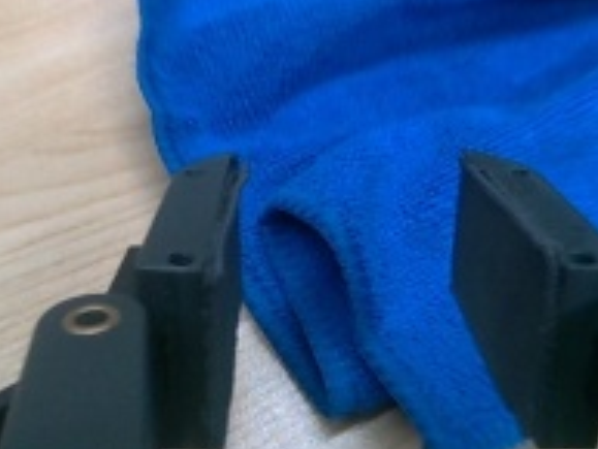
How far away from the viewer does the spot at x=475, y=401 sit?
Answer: The depth is 11.3 centimeters.
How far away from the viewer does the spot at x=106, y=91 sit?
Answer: The depth is 17.3 centimeters.
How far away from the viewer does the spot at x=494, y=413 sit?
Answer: The depth is 11.3 centimeters.
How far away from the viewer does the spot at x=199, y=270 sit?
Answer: The depth is 7.0 centimeters.
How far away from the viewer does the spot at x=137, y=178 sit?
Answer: The depth is 16.0 centimeters.
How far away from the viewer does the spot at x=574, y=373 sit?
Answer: The depth is 7.5 centimeters.
